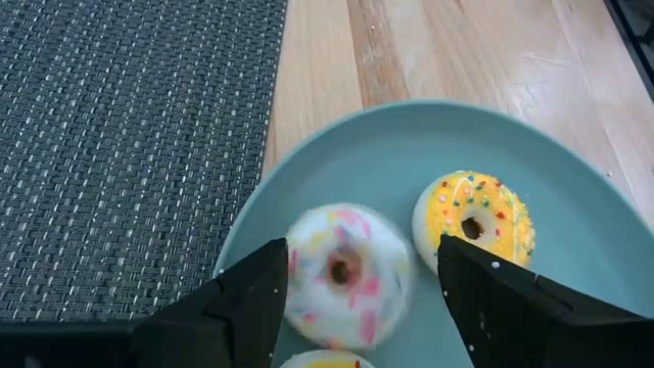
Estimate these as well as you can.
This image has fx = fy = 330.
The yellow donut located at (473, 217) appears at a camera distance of 5 inches.
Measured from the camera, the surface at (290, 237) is 4 inches away.
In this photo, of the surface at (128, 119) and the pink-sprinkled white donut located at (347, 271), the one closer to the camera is the pink-sprinkled white donut located at (347, 271).
